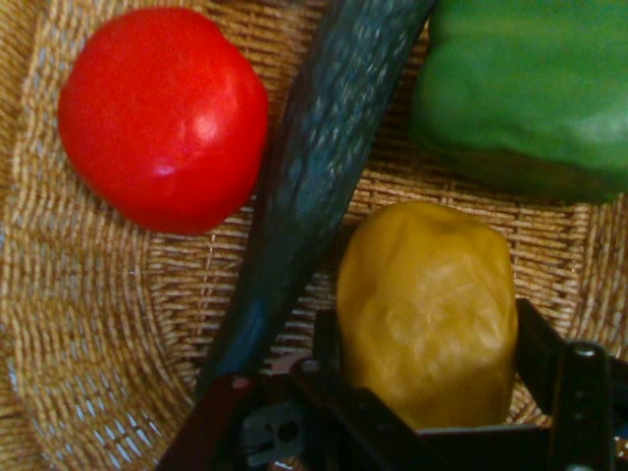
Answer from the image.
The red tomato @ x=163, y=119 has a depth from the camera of 187 millimetres.
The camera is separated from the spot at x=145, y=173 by 189 millimetres.
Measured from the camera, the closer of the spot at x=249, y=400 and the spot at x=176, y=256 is the spot at x=249, y=400.
